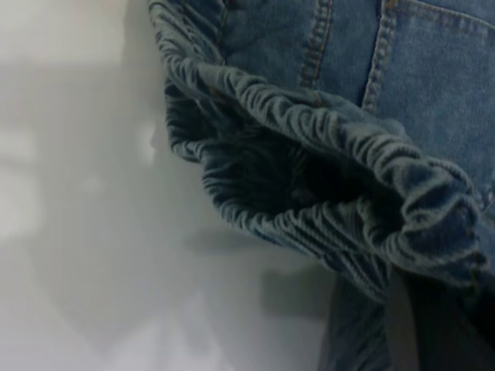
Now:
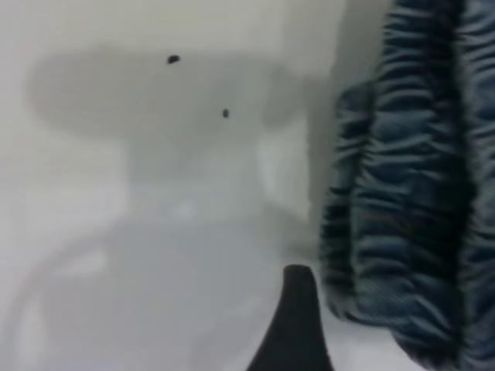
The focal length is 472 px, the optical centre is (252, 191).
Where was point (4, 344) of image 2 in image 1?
out of view
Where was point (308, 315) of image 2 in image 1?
on the gripper
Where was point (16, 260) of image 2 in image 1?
out of view
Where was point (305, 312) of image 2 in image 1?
on the gripper
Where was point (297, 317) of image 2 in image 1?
on the gripper
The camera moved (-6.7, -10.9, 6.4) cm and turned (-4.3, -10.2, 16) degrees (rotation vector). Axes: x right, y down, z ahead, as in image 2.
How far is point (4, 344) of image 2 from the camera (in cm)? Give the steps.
Match in image 1: out of view, so can't triangulate
Depth ≈ 15.4 cm
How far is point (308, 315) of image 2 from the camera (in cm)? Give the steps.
Match in image 1: it moves with the camera, so can't triangulate
Depth ≈ 10.0 cm
